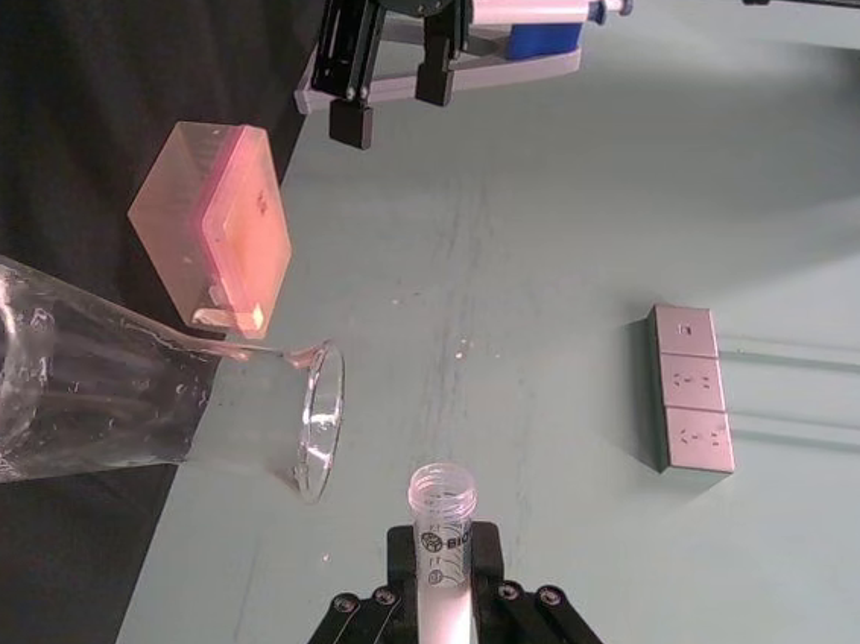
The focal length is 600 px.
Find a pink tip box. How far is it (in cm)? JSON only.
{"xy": [207, 217], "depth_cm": 31.7}
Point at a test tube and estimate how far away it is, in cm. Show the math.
Position in the image: (442, 495)
Edges: (417, 564), (470, 564)
Size in the image = 470 - 417 = 53 px
Physical size ≈ 1.3 cm
Distance from the camera = focal length * physical size / size in the image = 600 * 1.3 / 53 = 14.7 cm
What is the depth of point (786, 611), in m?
0.703
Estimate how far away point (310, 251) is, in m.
0.956
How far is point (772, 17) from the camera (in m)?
1.329
